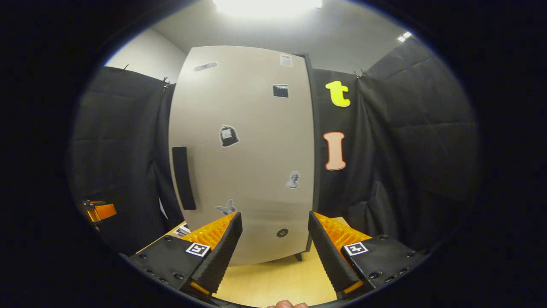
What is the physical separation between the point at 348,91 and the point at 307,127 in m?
0.991

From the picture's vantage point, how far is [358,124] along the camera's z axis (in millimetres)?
930

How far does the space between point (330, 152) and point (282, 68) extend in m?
0.773

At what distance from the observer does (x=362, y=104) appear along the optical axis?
2.991ft

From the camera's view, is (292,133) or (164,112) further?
(164,112)

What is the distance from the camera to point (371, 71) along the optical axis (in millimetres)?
681

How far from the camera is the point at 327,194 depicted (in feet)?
3.106

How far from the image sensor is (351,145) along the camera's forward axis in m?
0.943

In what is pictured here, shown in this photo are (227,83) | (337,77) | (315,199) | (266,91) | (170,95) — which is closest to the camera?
(227,83)

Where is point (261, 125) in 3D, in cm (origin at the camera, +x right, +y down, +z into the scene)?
(-2.9, -8.1, 29.2)

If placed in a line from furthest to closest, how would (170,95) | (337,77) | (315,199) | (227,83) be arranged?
(337,77), (170,95), (315,199), (227,83)

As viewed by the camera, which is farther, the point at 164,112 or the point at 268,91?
the point at 164,112

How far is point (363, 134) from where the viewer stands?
0.912 meters

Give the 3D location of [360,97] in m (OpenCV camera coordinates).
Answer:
(0.759, -0.603, 0.925)

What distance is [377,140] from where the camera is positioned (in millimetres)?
804

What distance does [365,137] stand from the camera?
90.2 centimetres

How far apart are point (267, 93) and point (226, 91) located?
97 millimetres

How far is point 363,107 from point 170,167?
163.9 cm

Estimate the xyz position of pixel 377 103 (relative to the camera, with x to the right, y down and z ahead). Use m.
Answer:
(0.763, -0.455, 0.724)

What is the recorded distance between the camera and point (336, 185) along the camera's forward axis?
3.112 feet

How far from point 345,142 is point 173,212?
1.526m

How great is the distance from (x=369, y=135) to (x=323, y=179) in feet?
1.798

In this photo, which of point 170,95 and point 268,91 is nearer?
point 268,91
